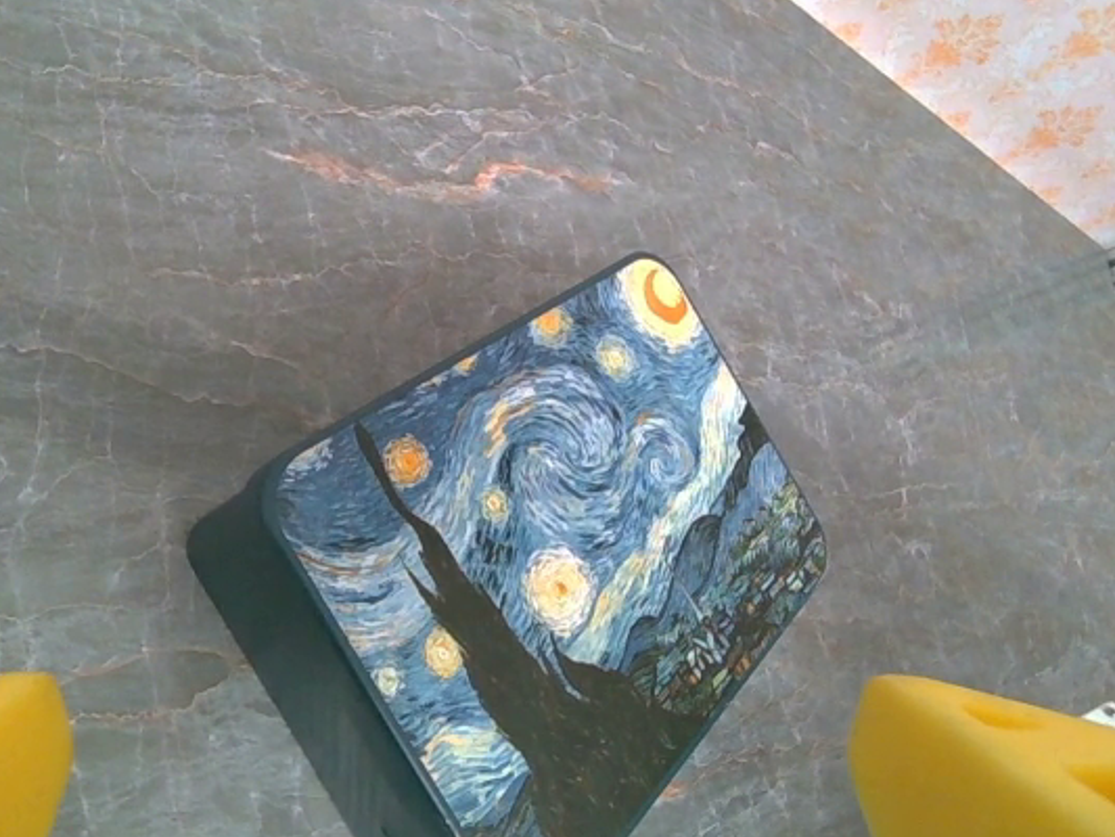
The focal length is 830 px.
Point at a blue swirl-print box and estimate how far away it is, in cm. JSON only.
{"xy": [521, 574], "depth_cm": 21.5}
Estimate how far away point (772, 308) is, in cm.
44.1
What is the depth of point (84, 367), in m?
0.246
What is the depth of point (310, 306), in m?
0.293
